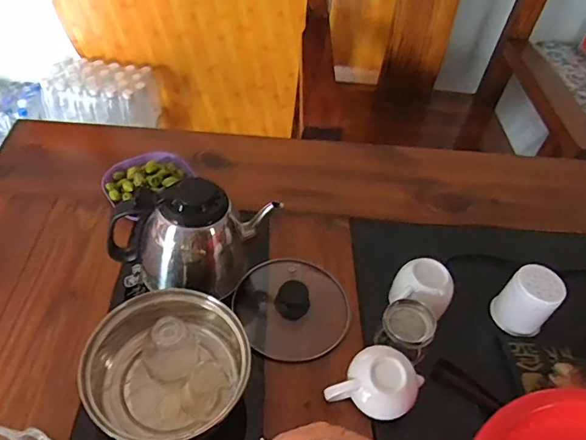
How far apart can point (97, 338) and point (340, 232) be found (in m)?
0.38

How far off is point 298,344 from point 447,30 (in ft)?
3.65

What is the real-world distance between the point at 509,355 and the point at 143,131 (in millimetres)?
670

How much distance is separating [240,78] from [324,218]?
3.517 ft

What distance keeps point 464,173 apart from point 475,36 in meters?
1.02

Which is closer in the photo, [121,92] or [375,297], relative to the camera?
[375,297]

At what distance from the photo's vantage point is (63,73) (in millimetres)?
1582

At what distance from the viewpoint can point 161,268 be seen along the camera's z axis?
575 millimetres

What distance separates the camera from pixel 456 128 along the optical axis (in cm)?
148.5

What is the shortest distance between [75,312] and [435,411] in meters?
0.46

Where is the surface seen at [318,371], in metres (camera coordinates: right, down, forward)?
(0.031, 0.180, 0.571)

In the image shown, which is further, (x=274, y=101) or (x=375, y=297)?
(x=274, y=101)

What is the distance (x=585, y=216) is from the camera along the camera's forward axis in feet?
2.67

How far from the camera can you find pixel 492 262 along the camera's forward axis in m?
0.75

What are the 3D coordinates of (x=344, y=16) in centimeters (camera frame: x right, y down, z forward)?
(16.6, -65.6, 154.3)

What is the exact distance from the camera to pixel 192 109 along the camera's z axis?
178.4cm

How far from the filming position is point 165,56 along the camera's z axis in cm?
163.6

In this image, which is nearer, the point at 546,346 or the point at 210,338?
the point at 210,338

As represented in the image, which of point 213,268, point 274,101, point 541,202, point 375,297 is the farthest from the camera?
point 274,101

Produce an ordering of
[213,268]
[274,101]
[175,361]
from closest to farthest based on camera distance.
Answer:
1. [175,361]
2. [213,268]
3. [274,101]

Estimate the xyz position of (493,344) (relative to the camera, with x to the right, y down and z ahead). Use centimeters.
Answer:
(26.3, 16.4, 62.7)

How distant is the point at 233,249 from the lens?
0.59m

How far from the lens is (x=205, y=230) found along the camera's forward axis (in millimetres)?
559
